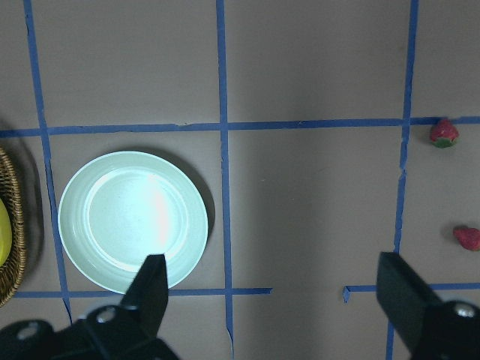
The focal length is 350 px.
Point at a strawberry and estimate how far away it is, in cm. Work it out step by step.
Position in the image: (444, 134)
Endpoints: (435, 125), (452, 144)
Size in the image = √((452 - 435)² + (144 - 125)²) = 25 px
True size ≈ 3.2 cm
Depth = focal length · true size / size in the image = 350 · 3.2 / 25 = 44.8 cm
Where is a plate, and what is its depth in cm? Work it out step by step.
Position in the image: (130, 206)
Endpoints: (59, 230), (205, 211)
Size in the image = √((205 - 59)² + (230 - 211)²) = 147 px
True size ≈ 19.6 cm
Depth = focal length · true size / size in the image = 350 · 19.6 / 147 = 46.7 cm
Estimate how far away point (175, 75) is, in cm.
44.5
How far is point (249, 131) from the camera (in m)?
0.459
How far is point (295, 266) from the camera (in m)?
0.498
